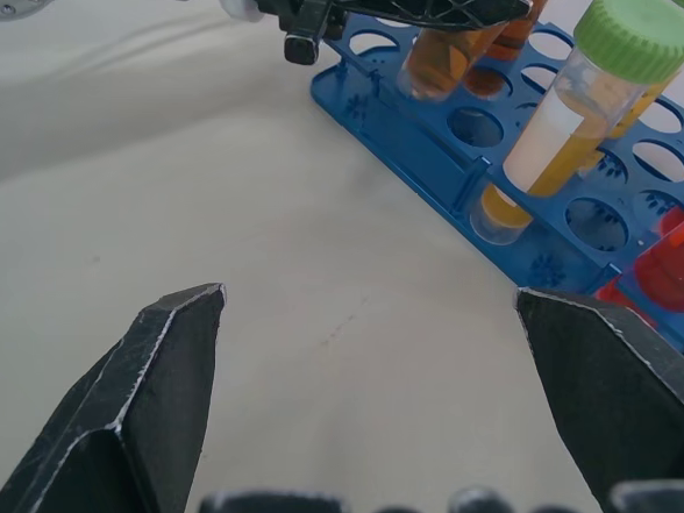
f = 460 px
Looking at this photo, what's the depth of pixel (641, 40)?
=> 139 mm.
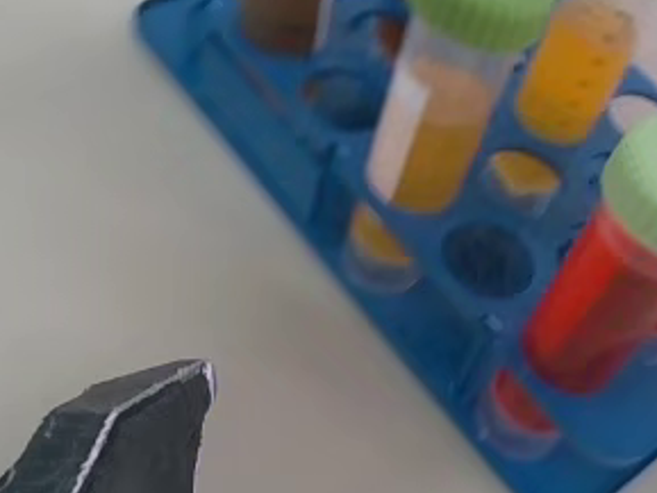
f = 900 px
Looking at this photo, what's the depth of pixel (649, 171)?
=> 186 mm.
